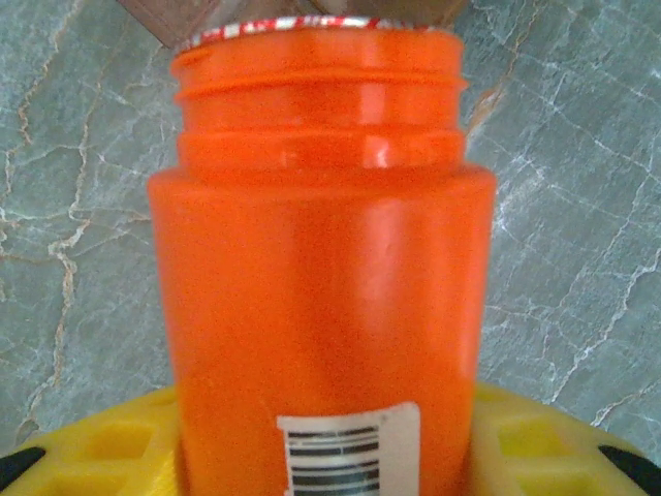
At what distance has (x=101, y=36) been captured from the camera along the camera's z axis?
10.3 cm

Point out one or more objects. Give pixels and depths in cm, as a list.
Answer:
- orange bottle [320, 279]: 4.8 cm
- barcode label [346, 456]: 5.4 cm

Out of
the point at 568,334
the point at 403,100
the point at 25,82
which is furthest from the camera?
the point at 568,334

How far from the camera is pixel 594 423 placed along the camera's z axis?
15.4 centimetres

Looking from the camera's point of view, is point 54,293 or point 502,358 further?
point 502,358

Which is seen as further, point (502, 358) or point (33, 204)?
point (502, 358)

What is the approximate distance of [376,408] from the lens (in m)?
0.053

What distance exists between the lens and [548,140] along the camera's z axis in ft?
0.416

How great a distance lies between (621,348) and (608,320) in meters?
0.013

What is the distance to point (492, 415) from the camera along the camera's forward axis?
2.69 inches

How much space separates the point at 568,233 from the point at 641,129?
0.040 meters

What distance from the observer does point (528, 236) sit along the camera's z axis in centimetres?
13.3

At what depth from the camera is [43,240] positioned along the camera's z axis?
11.2cm

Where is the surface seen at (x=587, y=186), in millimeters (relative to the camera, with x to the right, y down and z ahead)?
(86, -20, 132)

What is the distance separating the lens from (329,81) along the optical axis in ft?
0.160

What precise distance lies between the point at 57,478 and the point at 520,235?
0.132m

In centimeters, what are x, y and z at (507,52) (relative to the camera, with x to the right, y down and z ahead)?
(5.4, -5.8, 11.9)

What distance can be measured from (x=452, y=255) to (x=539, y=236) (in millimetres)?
97
